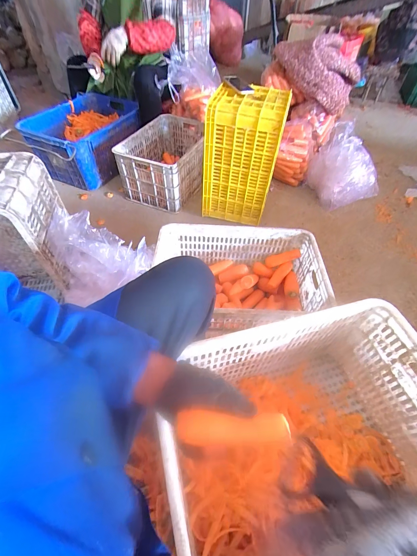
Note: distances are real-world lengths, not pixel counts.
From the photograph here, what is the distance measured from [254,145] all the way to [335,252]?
0.615 meters

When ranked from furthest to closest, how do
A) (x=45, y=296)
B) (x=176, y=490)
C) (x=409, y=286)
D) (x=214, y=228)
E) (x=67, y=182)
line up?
(x=67, y=182) → (x=409, y=286) → (x=214, y=228) → (x=176, y=490) → (x=45, y=296)

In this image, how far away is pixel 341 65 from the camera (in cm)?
149.7

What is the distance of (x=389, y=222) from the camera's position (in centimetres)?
139.9

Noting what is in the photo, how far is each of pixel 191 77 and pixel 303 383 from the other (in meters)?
1.507

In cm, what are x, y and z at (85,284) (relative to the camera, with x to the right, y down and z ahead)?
(-41.5, 2.0, 88.5)

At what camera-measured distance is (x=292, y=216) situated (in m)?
1.365

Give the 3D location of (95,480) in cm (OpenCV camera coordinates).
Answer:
(-10.2, 18.2, 23.7)

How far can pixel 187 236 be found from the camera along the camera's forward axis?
0.930m

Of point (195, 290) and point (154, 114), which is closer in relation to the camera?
point (195, 290)

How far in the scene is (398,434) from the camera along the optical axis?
71.0cm

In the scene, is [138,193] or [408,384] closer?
[408,384]

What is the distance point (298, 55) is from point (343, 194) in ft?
2.649

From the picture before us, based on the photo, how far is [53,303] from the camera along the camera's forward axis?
362 millimetres

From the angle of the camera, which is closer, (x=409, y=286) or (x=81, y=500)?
(x=81, y=500)

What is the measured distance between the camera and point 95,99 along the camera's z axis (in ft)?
5.628

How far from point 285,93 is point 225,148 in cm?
31.2

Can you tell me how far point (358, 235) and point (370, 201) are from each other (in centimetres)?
34.1

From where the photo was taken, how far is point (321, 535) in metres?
0.220

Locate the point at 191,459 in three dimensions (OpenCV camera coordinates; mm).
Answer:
(-42, 448, 648)

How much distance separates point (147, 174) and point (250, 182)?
506 millimetres

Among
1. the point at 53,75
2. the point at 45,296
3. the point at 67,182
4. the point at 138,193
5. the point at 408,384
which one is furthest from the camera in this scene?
the point at 53,75

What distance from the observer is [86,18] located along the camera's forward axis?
1596 mm
